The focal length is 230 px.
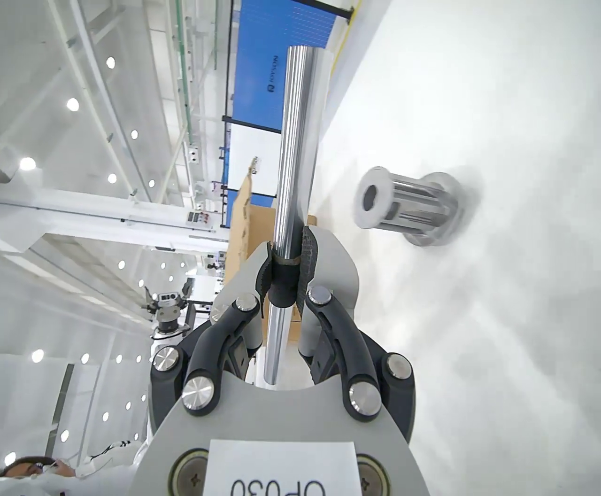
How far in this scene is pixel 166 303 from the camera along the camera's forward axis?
71.7 centimetres

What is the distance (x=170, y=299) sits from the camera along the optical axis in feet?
2.435

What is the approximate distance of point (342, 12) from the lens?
2.037 m

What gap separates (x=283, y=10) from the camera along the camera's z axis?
204.7cm

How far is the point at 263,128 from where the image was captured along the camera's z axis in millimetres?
3220

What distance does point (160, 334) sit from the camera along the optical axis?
28.07 inches

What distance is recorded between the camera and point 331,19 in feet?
6.907

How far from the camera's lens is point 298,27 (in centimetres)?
216.7
